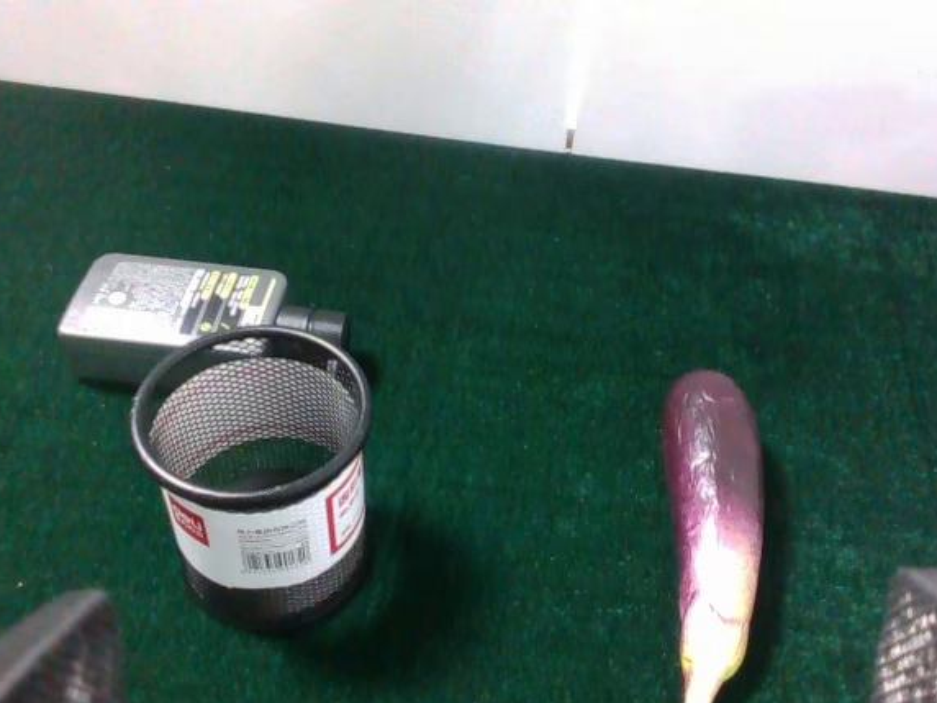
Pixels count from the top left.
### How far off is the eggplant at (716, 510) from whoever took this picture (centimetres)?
43.0

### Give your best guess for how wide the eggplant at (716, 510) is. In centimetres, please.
3.6

